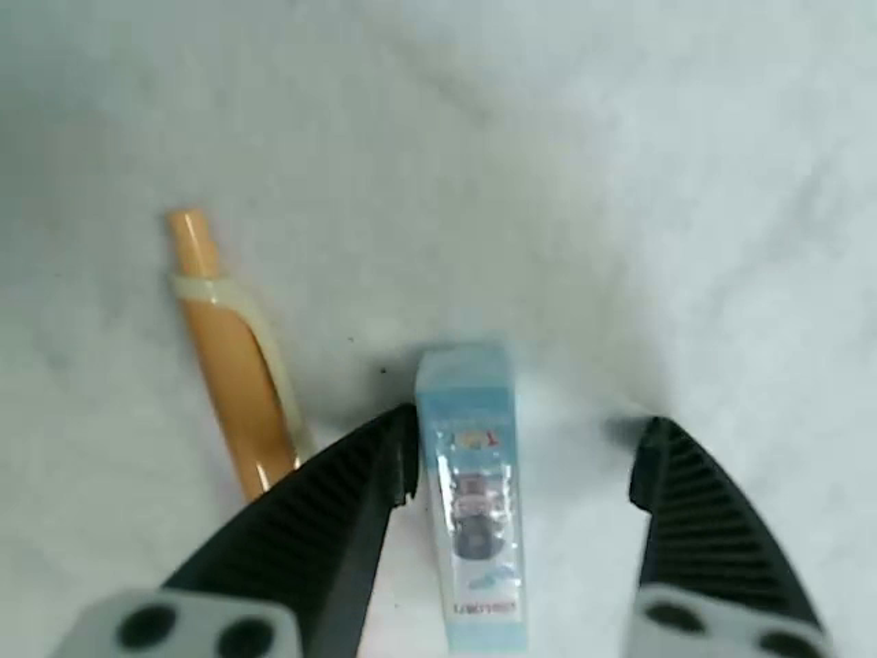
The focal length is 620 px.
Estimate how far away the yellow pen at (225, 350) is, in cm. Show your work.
Physical span ≈ 1.6 cm
Edges: (199, 359), (272, 335)
Apparent span = √((272 − 199)² + (359 − 335)²) = 77 px
Depth = focal length × physical span ÷ apparent span = 620 × 1.6 ÷ 77 = 12.9 cm
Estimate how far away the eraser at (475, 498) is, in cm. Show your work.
Physical span ≈ 1.9 cm
Edges: (430, 501), (517, 496)
Apparent span = √((517 − 430)² + (501 − 496)²) = 87 px
Depth = focal length × physical span ÷ apparent span = 620 × 1.9 ÷ 87 = 13.5 cm
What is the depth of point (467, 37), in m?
0.111
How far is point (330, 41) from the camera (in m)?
0.110
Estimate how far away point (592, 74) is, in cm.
11.2
